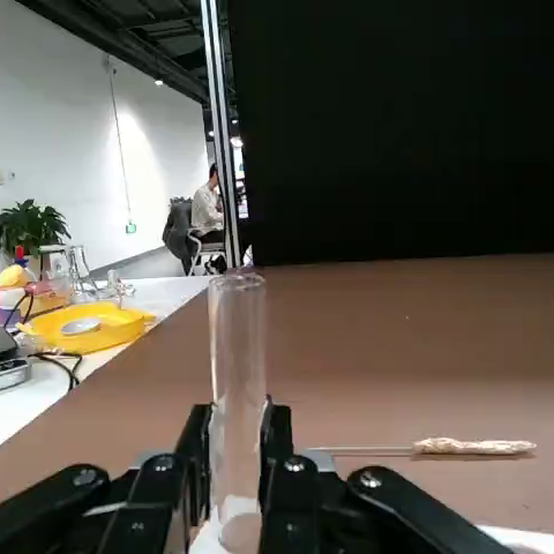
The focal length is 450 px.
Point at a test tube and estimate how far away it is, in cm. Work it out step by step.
Position in the image: (237, 316)
Edges: (212, 414), (262, 413)
Span in the image = √((262 - 212)² + (414 - 413)²) = 50 px
Physical span ≈ 1.6 cm
Depth = focal length × physical span / span in the image = 450 × 1.6 / 50 = 14.4 cm
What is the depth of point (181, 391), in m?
0.507
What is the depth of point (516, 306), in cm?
70.8
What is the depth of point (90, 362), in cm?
64.1
